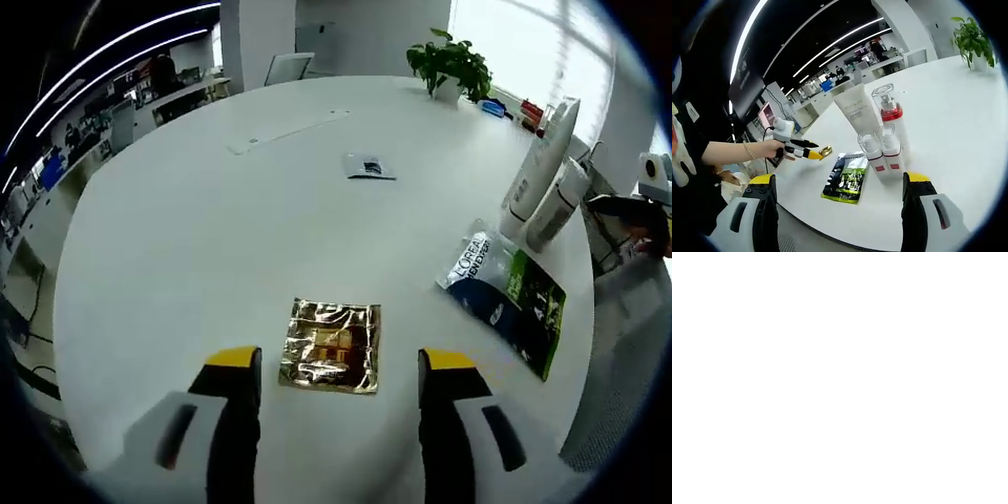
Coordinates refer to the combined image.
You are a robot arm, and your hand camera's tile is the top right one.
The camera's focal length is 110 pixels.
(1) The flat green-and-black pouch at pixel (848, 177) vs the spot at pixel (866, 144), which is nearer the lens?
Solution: Pretty sure it's the spot at pixel (866, 144).
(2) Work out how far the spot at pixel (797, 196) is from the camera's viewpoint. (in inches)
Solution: The spot at pixel (797, 196) sits about 11.7in away.
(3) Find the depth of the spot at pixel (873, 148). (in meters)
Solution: It's about 0.163m away.
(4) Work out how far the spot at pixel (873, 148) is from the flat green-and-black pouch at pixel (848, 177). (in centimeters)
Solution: Estimated: 14.3cm.
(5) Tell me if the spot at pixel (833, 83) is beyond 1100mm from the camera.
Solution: yes
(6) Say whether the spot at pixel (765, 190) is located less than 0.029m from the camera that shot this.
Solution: no
